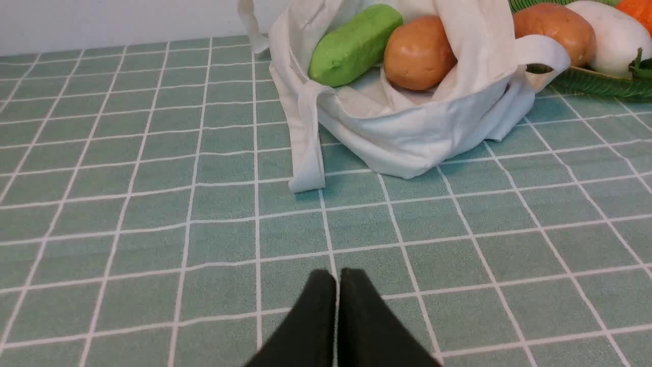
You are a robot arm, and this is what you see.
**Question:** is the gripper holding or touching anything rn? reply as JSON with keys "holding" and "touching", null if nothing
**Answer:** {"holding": null, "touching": null}

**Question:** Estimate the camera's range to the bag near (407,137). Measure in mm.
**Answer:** roughly 319 mm

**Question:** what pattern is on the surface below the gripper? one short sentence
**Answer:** It has a grid of pale lines on a green background.

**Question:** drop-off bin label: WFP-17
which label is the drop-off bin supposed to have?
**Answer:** WFP-17

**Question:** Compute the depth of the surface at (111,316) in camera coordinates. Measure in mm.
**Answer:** roughly 263 mm

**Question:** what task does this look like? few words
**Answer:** probably bagging or unbagging produce

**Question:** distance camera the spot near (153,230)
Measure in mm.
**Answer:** roughly 311 mm

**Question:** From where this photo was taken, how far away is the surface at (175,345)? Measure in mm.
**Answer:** roughly 250 mm

